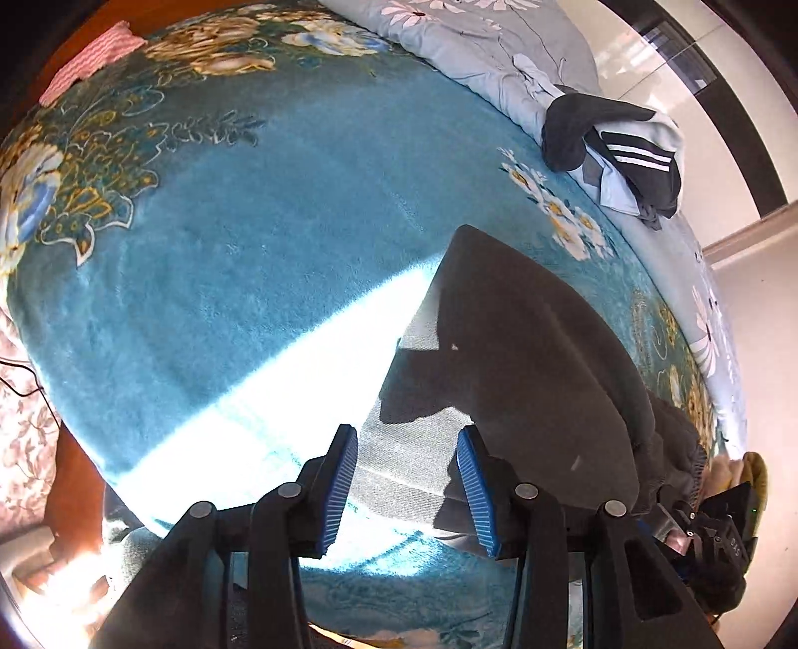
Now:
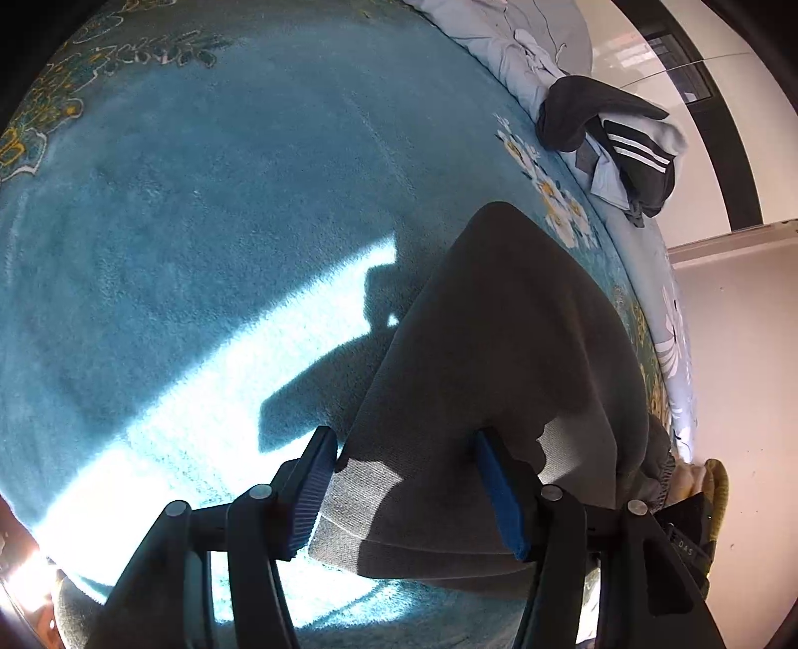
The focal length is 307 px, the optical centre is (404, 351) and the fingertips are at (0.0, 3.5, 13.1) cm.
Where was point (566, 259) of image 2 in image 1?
[538, 270]
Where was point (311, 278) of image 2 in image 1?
[349, 302]
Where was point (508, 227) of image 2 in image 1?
[480, 246]
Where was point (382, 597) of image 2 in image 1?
[403, 550]
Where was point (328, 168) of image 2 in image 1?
[356, 222]
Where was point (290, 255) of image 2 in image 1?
[333, 287]
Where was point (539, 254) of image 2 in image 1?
[512, 268]
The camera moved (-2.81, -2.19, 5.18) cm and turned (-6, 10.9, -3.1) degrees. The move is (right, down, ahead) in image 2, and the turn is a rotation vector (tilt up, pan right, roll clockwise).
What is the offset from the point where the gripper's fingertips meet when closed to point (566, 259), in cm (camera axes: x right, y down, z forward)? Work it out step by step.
Match in image 1: (538, 270)
Lens distortion: too large to triangulate
Depth by eye ≈ 14.4 cm
Right of the camera ≈ 8.8 cm
Down from the camera ≈ -4.9 cm
Offset = (right, down, depth) - fingertips = (8.8, -4.9, 14.4) - (0.0, 3.5, 13.1) = (8.8, -8.4, 1.3) cm
Between the fingers? no
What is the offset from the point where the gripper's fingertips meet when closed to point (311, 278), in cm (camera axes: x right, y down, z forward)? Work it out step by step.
Match in image 1: (349, 302)
Lens distortion: too large to triangulate
Depth by eye ≈ 13.1 cm
Right of the camera ≈ -4.1 cm
Down from the camera ≈ -3.3 cm
Offset = (right, down, depth) - fingertips = (-4.1, -3.3, 13.1) - (0.0, 3.5, 13.1) = (-4.1, -6.8, 0.0) cm
Between the fingers? no
